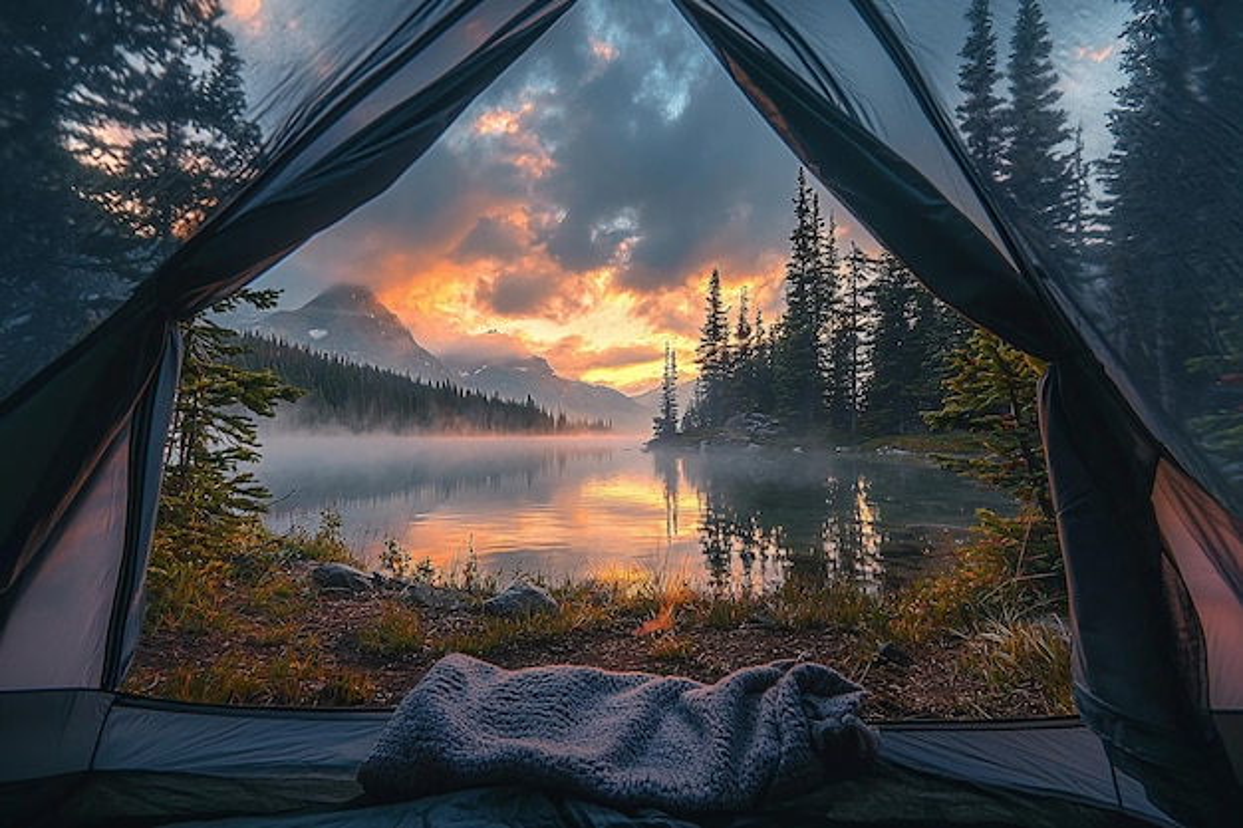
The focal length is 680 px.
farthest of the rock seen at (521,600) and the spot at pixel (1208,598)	the rock seen at (521,600)
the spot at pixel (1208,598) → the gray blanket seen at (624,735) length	1.0 m
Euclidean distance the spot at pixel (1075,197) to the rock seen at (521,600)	2.0 m
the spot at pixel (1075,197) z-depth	1.2 m
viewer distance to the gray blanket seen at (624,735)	1.2 m
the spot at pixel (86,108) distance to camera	1.2 m
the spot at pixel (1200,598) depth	1.1 m
